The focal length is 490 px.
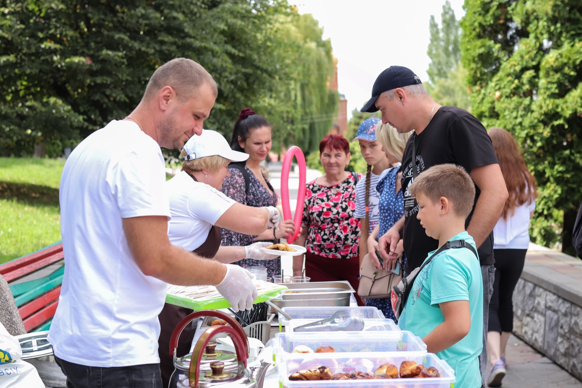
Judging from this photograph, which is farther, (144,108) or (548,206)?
(548,206)

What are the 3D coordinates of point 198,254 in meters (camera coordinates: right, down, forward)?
(-0.44, 0.29, 2.35)

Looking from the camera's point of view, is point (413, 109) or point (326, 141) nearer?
point (413, 109)

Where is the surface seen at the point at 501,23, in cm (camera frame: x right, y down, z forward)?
(403, -326, 938)

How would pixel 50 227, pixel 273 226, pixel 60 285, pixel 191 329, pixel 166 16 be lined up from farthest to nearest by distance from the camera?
pixel 166 16
pixel 50 227
pixel 60 285
pixel 273 226
pixel 191 329

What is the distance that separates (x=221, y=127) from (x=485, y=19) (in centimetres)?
664

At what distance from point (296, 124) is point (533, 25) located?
1743 cm

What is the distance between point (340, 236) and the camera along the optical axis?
13.3 ft

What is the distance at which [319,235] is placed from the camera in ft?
13.4

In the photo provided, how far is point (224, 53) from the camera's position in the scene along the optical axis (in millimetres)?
12109

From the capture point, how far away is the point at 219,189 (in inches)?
105

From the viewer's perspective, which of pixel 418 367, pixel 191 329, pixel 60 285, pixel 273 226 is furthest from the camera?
pixel 60 285

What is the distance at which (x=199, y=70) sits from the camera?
1.72 metres

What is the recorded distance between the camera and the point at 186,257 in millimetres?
1498

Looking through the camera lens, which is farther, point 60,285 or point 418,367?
point 60,285

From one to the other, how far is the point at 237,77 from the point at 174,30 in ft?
7.00

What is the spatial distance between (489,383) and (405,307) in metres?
2.50

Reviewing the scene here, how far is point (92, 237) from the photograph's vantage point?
1.44m

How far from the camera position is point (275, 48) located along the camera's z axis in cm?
1440

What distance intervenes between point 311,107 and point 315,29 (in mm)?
4343

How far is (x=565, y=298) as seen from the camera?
4227 millimetres

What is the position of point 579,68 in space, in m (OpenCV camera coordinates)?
(4.78, -2.07, 8.09)

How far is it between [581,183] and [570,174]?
0.72 ft
